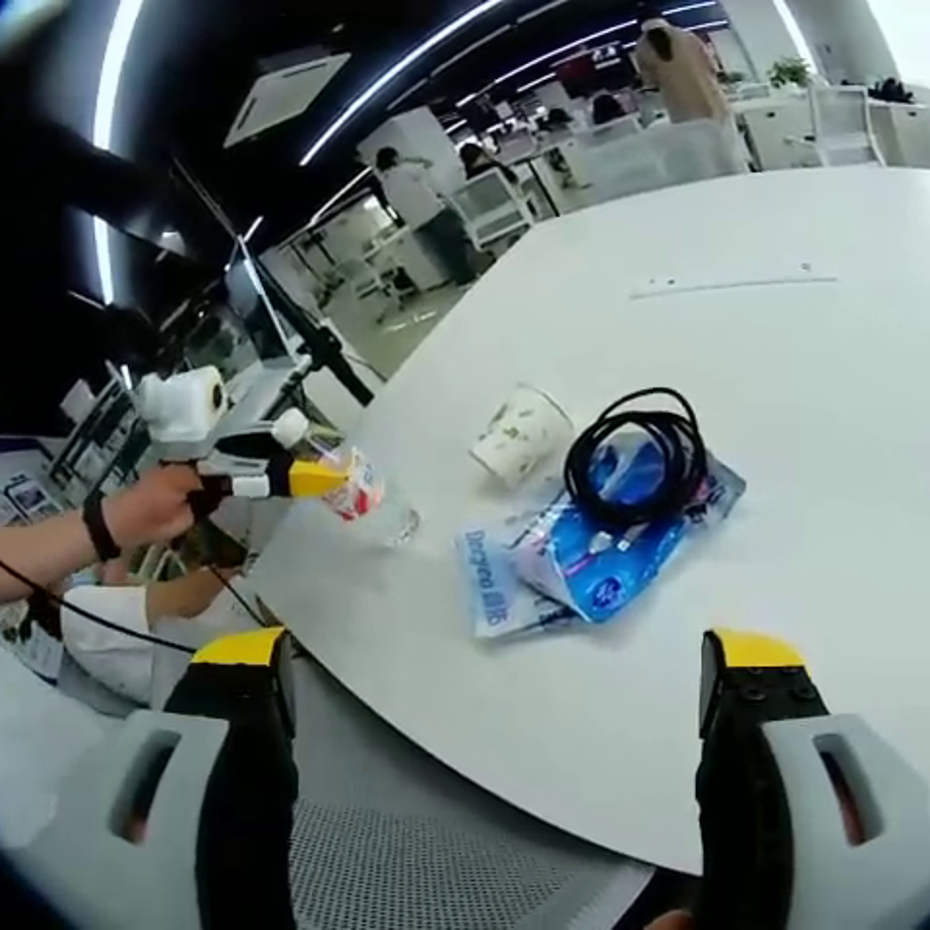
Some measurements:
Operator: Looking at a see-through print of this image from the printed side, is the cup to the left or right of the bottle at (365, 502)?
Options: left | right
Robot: right
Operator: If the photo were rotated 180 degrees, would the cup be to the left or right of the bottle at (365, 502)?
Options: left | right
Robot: left
